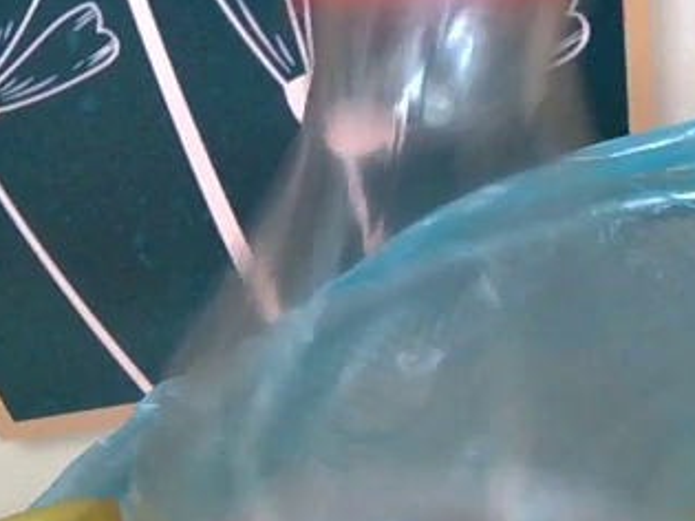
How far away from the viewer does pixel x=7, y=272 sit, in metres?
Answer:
0.394
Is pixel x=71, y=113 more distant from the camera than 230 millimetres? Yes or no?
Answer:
Yes.
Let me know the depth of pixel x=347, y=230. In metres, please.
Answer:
0.379
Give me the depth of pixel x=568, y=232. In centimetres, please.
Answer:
17.6
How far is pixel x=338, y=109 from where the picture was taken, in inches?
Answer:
13.6
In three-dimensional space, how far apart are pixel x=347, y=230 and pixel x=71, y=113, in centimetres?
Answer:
12.1
